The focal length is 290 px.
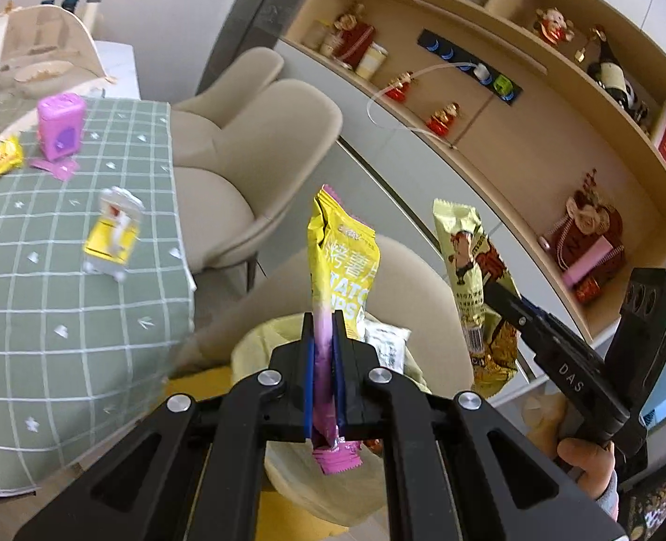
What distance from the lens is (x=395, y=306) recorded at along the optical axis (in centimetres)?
40.1

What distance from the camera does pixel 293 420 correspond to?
6.6cm

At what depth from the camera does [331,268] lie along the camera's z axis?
133 millimetres

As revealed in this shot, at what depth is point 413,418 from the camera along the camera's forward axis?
0.208 feet

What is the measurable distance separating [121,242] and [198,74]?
2105mm

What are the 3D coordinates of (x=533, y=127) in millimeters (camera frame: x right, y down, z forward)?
(690, -466, 714)

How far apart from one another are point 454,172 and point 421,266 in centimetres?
43.8

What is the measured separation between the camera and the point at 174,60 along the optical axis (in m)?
1.391

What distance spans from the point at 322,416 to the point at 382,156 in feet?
2.835

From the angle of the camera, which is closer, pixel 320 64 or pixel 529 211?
pixel 529 211

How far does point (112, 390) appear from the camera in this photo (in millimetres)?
203

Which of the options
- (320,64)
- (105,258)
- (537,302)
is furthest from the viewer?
(320,64)

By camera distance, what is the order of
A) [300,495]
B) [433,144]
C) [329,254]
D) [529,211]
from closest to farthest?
[329,254] → [300,495] → [433,144] → [529,211]

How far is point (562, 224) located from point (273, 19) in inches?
63.76

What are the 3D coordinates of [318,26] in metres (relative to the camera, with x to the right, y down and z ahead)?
(-0.055, -1.153, 1.001)

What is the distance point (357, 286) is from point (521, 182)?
95.5 cm

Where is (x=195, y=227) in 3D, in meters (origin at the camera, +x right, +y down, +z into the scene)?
(-0.420, -0.127, 0.803)

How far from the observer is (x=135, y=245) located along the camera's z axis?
298mm

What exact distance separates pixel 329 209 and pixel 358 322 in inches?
2.27

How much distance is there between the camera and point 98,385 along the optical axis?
18.9 cm

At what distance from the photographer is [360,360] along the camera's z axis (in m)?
0.090

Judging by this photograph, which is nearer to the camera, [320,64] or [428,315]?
[428,315]

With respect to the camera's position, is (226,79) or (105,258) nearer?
(105,258)
